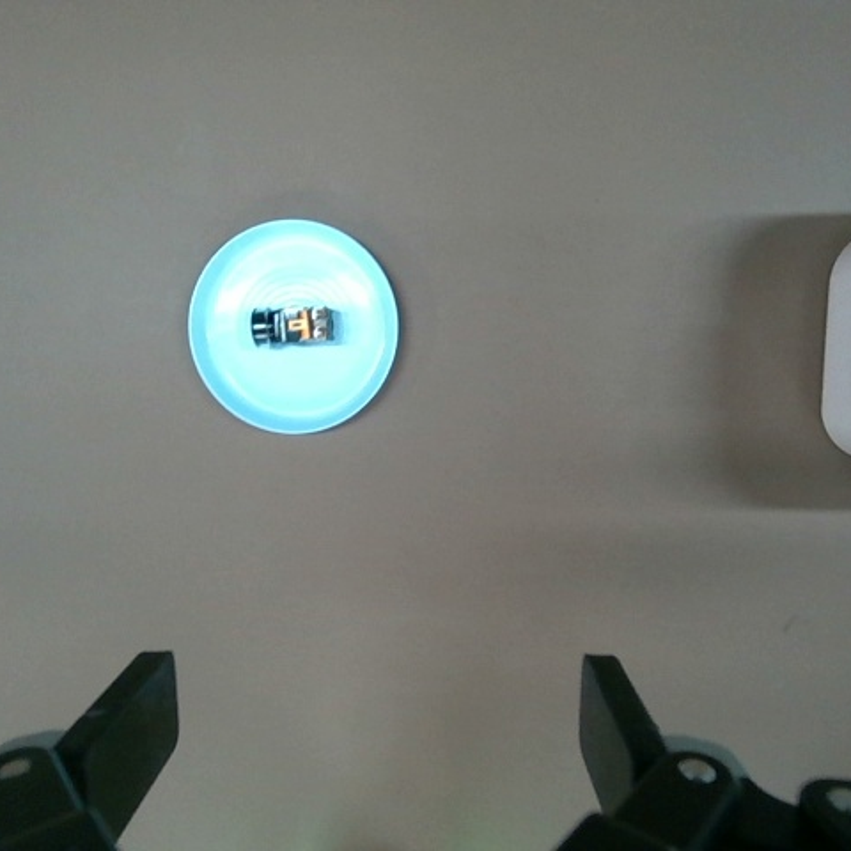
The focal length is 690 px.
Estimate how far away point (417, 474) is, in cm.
62.6
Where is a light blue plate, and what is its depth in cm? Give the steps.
Position in the image: (281, 265)
Edges: (293, 220), (293, 433)
Size in the image = 433 - 220 = 213 px
True size: about 18.4 cm
Distance = focal length * true size / size in the image = 690 * 18.4 / 213 = 59.6 cm
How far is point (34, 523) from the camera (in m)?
0.650
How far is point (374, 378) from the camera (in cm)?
60.4
